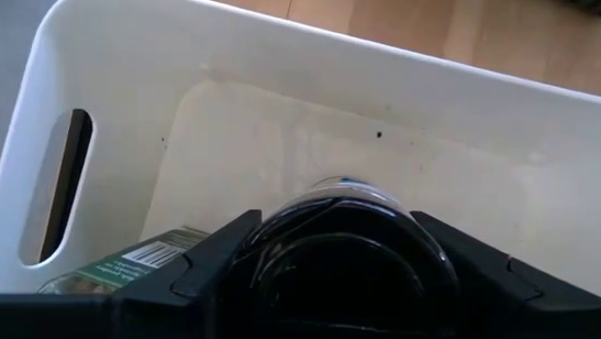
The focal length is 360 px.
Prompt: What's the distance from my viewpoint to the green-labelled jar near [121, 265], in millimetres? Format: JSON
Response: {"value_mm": 117}

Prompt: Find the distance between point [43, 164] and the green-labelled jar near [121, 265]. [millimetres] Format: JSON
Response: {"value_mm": 41}

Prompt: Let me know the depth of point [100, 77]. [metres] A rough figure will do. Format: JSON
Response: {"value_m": 0.12}

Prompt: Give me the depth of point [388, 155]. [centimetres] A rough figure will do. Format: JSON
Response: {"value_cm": 17}

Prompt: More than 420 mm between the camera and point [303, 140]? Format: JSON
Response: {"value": false}

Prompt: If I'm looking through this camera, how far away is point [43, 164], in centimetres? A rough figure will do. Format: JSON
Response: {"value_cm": 11}

